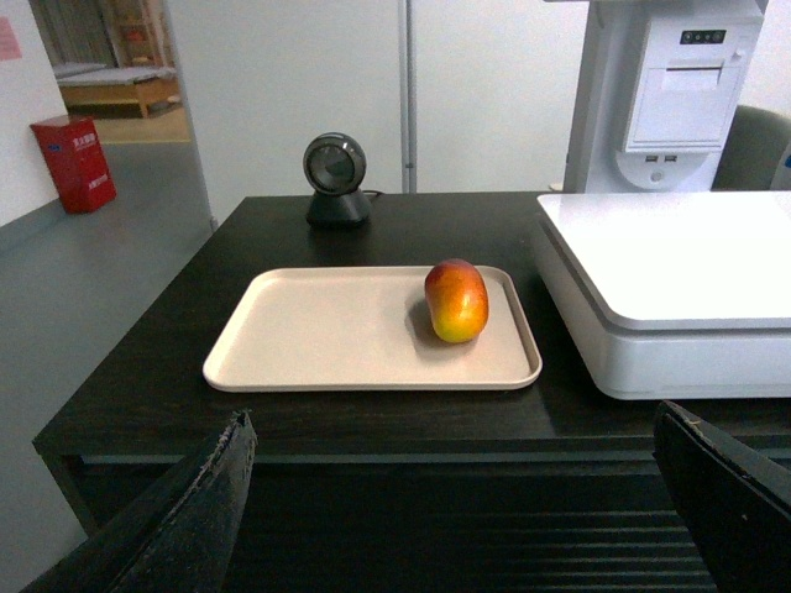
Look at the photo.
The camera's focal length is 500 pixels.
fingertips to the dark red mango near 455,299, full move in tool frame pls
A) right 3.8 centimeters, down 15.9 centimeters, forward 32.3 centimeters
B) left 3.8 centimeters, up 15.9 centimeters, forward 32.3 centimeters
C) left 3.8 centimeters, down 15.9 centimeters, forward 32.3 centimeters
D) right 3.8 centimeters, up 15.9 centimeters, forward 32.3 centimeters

A)

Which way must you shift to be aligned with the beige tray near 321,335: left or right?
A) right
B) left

B)

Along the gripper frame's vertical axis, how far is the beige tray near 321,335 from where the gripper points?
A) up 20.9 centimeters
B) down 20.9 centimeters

B)

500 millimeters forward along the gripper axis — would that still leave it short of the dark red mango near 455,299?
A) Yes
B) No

B)

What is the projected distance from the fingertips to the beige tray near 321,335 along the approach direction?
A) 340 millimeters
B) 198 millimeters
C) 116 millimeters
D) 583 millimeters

A)

